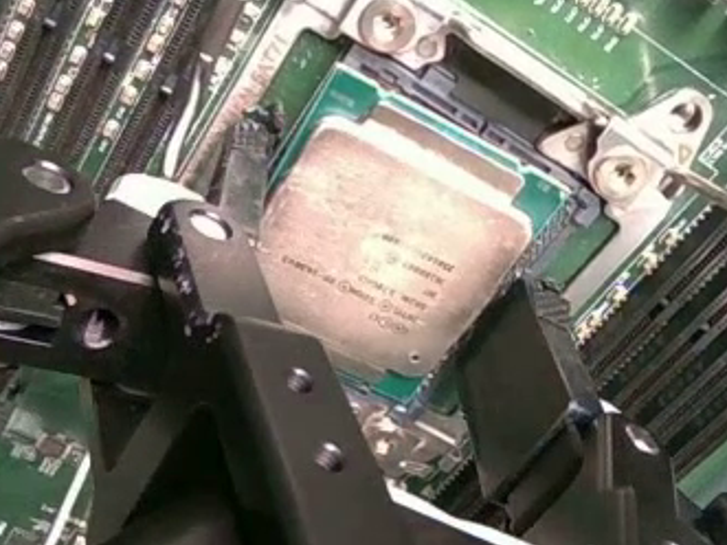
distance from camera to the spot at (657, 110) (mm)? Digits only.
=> 145
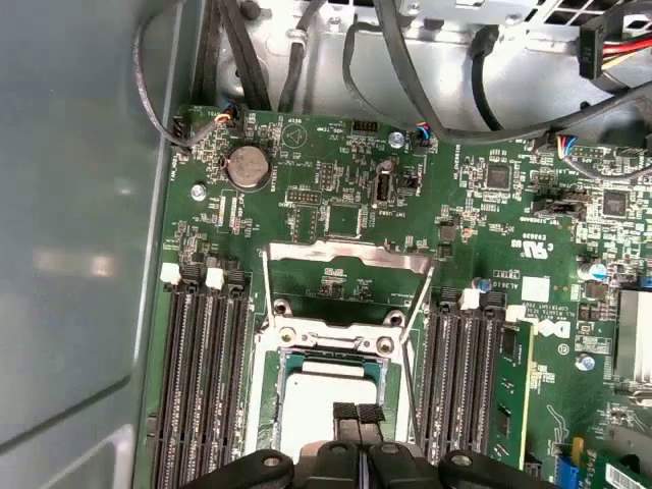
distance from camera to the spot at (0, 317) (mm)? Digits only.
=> 109
